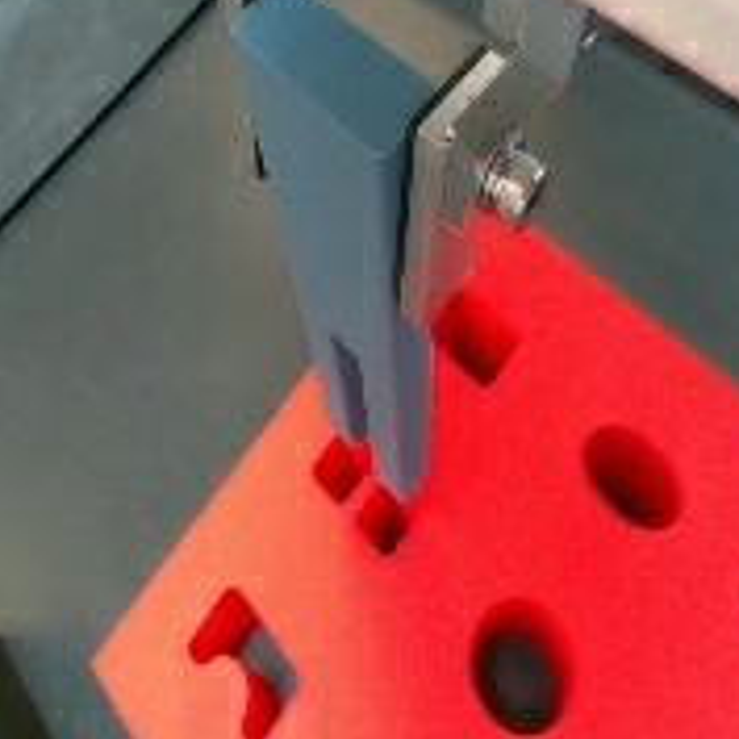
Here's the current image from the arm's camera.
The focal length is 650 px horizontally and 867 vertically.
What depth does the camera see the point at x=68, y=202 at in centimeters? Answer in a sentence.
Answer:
I'd say 40 cm.
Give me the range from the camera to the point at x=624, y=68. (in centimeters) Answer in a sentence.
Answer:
The point at x=624, y=68 sits about 38 cm away.
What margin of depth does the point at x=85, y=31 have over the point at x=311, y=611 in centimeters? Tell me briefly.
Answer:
by 17 cm
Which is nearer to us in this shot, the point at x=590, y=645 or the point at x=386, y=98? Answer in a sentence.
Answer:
The point at x=386, y=98 is nearer the lens.
